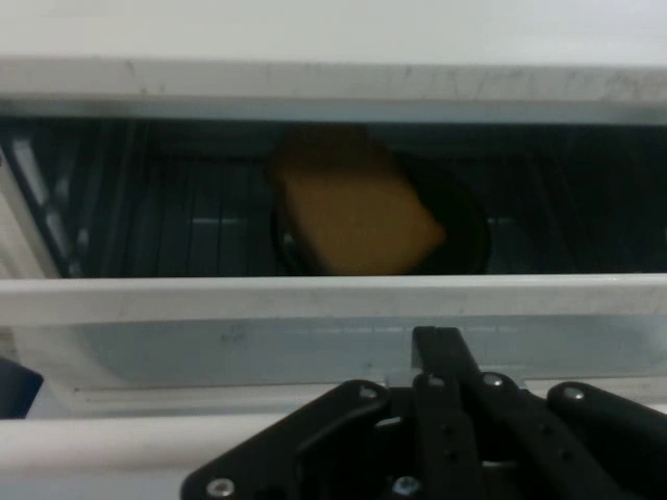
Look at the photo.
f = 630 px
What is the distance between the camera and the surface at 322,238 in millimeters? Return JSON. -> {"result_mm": 423}
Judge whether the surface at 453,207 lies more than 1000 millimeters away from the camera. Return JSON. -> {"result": false}
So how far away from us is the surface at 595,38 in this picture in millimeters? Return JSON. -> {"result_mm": 246}
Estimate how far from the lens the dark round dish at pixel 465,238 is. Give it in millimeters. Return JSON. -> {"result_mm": 461}
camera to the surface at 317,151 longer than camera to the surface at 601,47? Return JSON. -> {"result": true}
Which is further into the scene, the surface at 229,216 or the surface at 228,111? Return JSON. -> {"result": "surface at 229,216"}
